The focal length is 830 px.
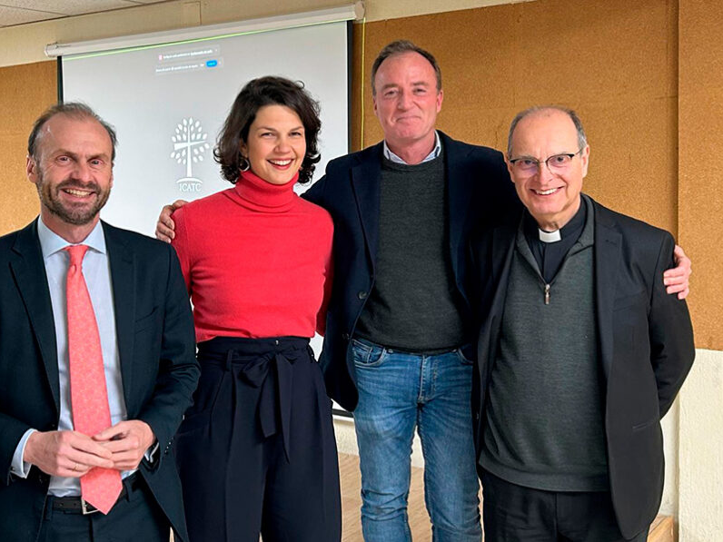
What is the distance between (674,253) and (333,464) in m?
1.06

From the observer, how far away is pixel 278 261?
2236mm

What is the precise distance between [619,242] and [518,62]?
2355 millimetres

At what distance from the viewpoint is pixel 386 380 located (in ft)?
7.96

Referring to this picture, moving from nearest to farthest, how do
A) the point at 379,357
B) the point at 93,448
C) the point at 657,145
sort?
the point at 93,448, the point at 379,357, the point at 657,145

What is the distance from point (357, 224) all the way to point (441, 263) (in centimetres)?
27

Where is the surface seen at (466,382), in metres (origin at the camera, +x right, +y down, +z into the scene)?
(0.30, 0.32, 2.41)

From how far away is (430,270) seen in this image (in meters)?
2.39

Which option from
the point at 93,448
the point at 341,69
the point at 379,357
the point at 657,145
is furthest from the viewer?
the point at 341,69

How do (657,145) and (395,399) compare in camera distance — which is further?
(657,145)

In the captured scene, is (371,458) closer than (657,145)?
Yes

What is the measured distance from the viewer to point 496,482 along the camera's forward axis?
7.03ft

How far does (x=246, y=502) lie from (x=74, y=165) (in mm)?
941

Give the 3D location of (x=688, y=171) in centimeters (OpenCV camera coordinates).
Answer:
(147, -45, 379)

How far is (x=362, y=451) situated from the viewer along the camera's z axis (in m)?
2.57

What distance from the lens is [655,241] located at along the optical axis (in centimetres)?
212

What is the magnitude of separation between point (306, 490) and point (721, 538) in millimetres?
2556

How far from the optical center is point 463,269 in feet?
7.73

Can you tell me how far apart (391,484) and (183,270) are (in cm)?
91

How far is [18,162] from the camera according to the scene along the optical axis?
6.33m

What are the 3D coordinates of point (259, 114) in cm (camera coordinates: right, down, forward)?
(-28, -42, 223)

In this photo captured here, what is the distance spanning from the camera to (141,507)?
189 cm
